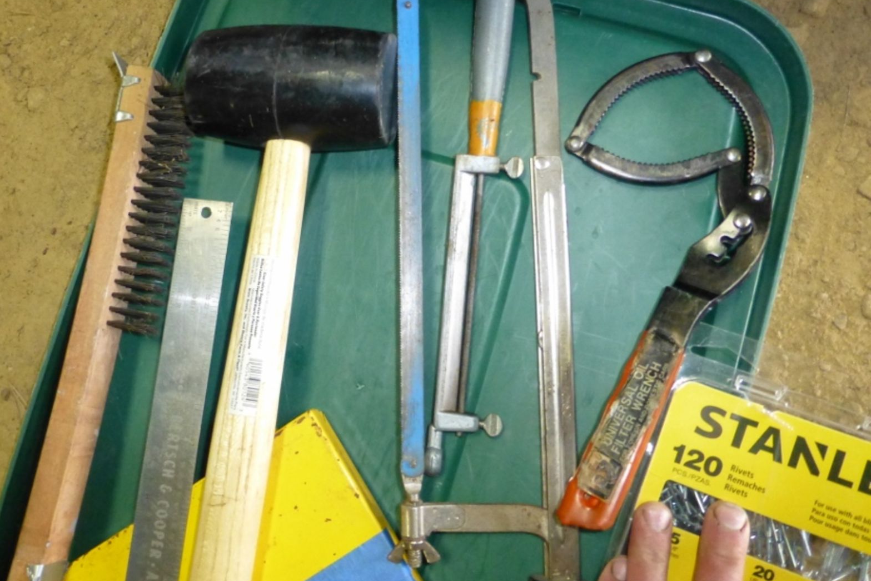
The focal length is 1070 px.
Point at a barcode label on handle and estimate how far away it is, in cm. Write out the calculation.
Pixel: (251, 339)
Edge pixels: (243, 416), (262, 256)
Size in pixels = √((262 - 243)² + (416 - 256)²) = 161 px
Real size ≈ 9.2 cm
Depth = focal length · real size / size in pixels = 1070 · 9.2 / 161 = 61.1 cm
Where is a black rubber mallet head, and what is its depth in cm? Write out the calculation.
Pixel: (294, 87)
Edge pixels: (185, 80), (394, 91)
Size in pixels = √((394 - 185)² + (91 - 80)²) = 209 px
Real size ≈ 12.3 cm
Depth = focal length · real size / size in pixels = 1070 · 12.3 / 209 = 63.0 cm
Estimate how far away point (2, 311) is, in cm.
74.9
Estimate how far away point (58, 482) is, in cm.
63.4
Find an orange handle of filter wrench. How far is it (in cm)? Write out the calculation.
Pixel: (614, 501)
Edge pixels: (580, 526), (680, 349)
Size in pixels = √((680 - 580)² + (526 - 349)²) = 203 px
Real size ≈ 11.6 cm
Depth = focal length · real size / size in pixels = 1070 · 11.6 / 203 = 61.1 cm
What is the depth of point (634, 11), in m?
0.674
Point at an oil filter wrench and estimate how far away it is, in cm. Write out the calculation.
Pixel: (692, 280)
Edge pixels: (606, 527), (717, 58)
Size in pixels = √((717 - 606)² + (527 - 58)²) = 482 px
Real size ≈ 28.2 cm
Depth = focal length · real size / size in pixels = 1070 · 28.2 / 482 = 62.6 cm
